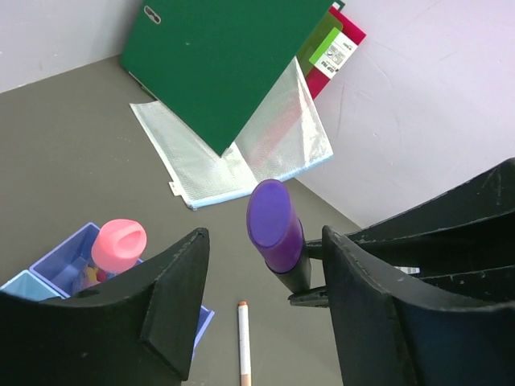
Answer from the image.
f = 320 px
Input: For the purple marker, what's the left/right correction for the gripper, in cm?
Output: right 0.4
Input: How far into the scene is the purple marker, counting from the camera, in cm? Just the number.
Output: 10.3
